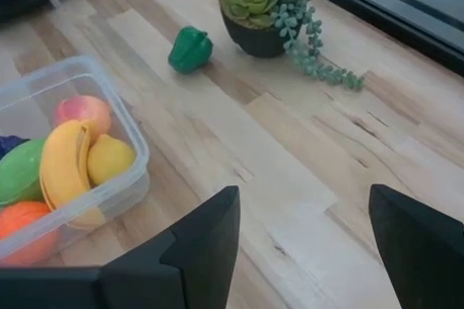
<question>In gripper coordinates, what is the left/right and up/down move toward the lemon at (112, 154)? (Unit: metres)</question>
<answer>Shift 0.156 metres left and 0.058 metres down.</answer>
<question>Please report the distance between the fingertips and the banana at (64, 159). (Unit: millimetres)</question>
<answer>roughly 244 millimetres</answer>
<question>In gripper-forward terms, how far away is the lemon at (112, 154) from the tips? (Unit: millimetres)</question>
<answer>Roughly 174 millimetres.</answer>
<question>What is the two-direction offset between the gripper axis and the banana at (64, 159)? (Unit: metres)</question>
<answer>You'd move 0.184 metres left and 0.054 metres down.</answer>
